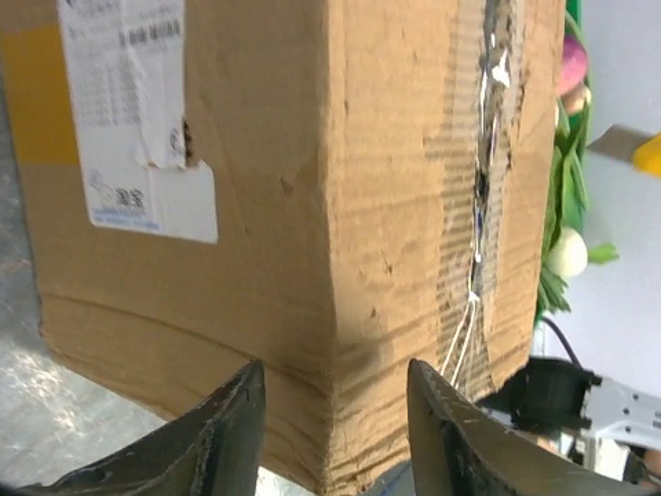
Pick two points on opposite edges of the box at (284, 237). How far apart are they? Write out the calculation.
Physical span ≈ 22.0 cm
Edges: (32, 237), (540, 237)
Span in pixels = 540 - 32 = 508 px
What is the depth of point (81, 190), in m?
0.199
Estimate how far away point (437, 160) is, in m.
0.158
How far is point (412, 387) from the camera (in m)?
0.118
